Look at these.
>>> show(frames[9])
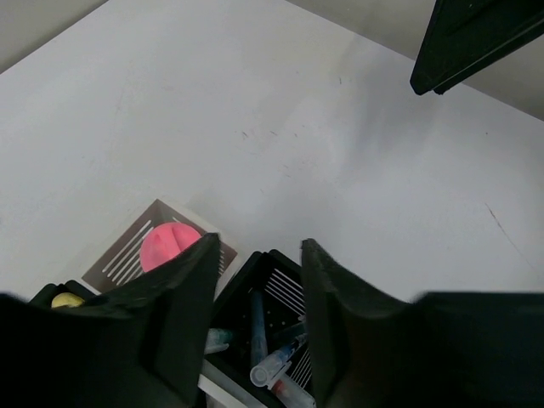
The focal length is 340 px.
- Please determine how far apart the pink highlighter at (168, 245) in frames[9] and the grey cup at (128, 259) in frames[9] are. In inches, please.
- I'd say 2.8 inches.
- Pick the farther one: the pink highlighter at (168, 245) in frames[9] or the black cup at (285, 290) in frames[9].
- The black cup sits farther back.
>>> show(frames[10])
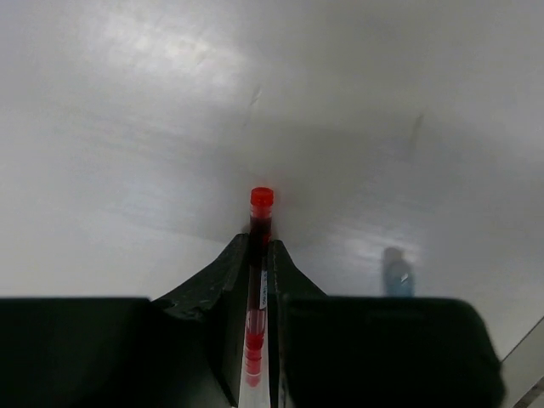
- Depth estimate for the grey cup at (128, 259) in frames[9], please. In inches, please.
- I'd say 10.1 inches.
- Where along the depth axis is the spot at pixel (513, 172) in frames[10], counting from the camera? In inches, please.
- Around 5.4 inches.
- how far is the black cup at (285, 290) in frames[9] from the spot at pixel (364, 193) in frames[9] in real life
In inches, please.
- Estimated: 7.3 inches.
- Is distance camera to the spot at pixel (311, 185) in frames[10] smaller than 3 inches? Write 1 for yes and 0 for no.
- 0
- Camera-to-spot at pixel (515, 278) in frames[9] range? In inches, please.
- About 15.1 inches from the camera.
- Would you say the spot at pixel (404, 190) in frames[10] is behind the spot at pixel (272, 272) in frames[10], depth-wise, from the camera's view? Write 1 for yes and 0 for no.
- 1
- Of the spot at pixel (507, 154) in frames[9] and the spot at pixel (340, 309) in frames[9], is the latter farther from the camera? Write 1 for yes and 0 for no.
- 0
